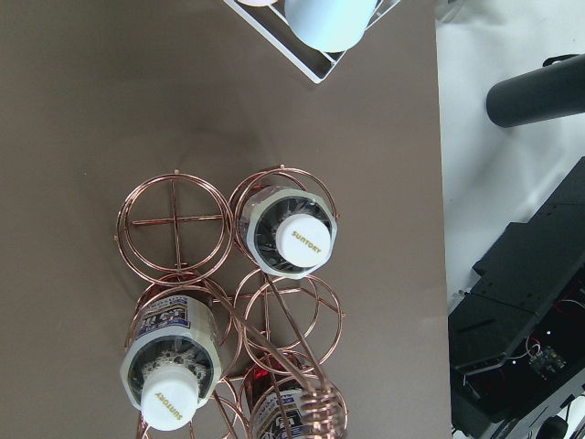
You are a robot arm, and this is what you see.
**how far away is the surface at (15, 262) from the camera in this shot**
0.397 meters.

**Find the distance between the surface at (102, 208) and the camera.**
0.415 meters.

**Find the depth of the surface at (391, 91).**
0.495 meters.

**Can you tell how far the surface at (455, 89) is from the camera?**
0.633 meters.

